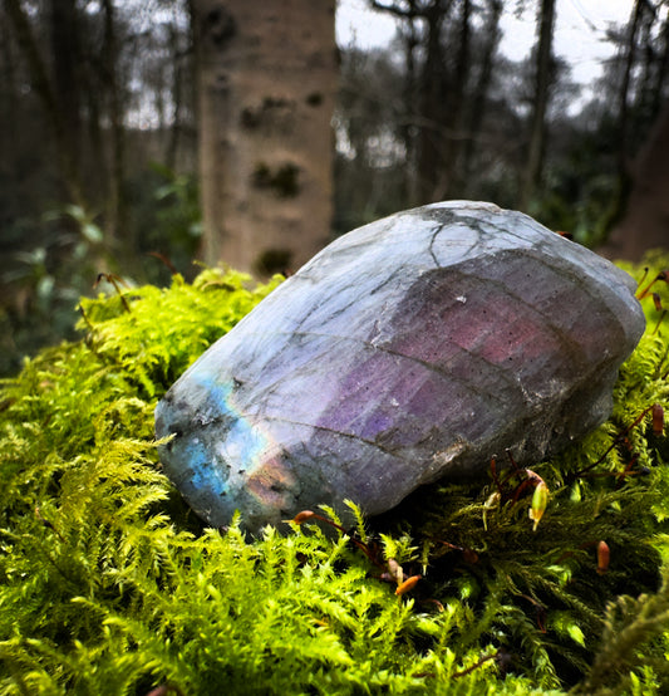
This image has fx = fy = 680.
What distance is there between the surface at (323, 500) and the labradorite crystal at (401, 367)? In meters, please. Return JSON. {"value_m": 0.018}
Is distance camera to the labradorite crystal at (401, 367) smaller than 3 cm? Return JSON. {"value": false}
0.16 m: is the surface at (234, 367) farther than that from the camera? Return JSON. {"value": false}
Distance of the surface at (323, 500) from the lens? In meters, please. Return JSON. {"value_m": 0.080}
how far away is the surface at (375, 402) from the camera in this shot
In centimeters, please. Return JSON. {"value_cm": 8.0}
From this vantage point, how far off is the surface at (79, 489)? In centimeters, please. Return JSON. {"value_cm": 8.3}
